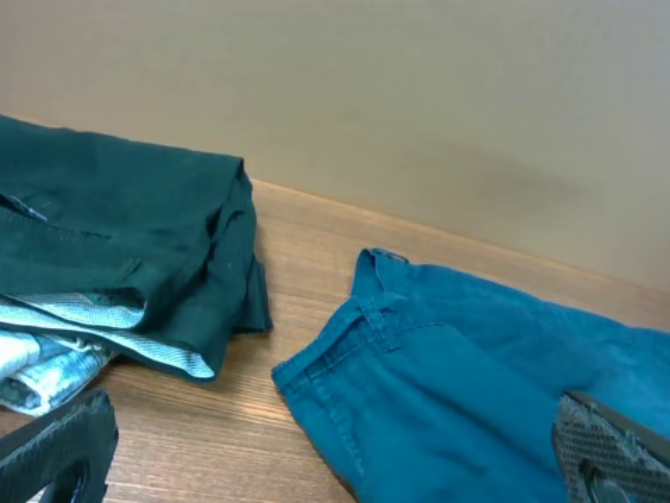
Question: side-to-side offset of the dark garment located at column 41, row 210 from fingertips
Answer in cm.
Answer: Left: 20.3 cm

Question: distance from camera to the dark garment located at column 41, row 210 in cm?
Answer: 30.7 cm

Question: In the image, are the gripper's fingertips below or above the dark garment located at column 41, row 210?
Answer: Below

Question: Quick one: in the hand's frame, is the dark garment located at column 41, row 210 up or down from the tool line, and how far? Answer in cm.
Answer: Down: 3.7 cm

